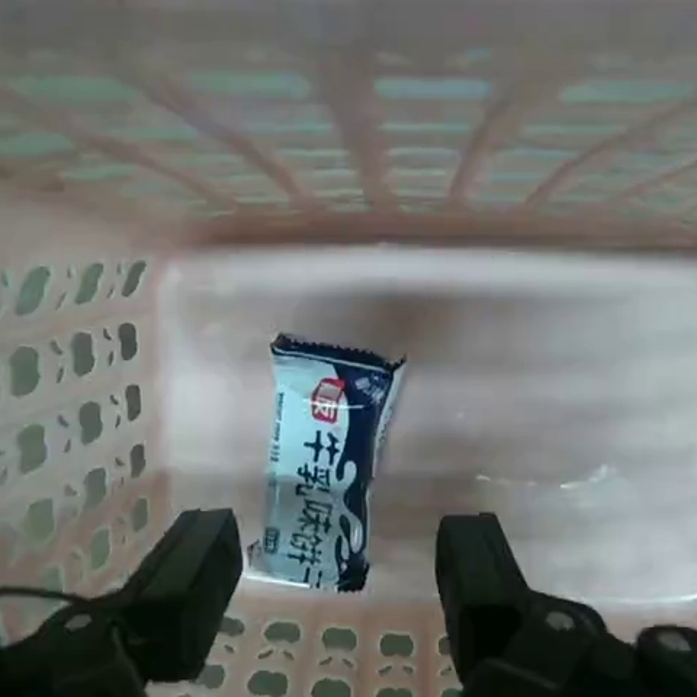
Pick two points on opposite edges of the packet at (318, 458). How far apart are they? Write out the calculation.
Real size ≈ 8.8 cm
Edge pixels: (297, 582), (338, 347)
Size in pixels = √((338 - 297)² + (582 - 347)²) = 239 px
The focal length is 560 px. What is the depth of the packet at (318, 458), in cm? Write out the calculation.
Depth = focal length · real size / size in pixels = 560 · 8.8 / 239 = 20.6 cm
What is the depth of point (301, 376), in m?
0.200
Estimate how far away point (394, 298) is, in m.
0.208
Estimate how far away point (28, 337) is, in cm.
14.8
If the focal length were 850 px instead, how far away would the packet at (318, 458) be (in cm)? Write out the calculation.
Depth = focal length · real size / size in pixels = 850 · 8.8 / 239 = 31.3 cm
